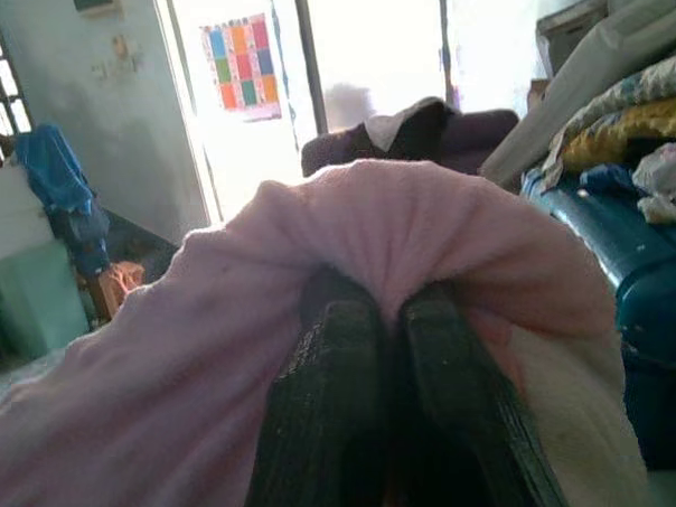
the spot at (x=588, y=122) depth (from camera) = 0.891 m.
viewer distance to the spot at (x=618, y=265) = 0.590 m.
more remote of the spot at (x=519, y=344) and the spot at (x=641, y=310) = The spot at (x=641, y=310).
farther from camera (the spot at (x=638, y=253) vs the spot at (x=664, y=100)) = The spot at (x=664, y=100).
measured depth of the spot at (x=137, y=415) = 0.091 m.
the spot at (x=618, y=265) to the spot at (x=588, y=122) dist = 0.424 m.
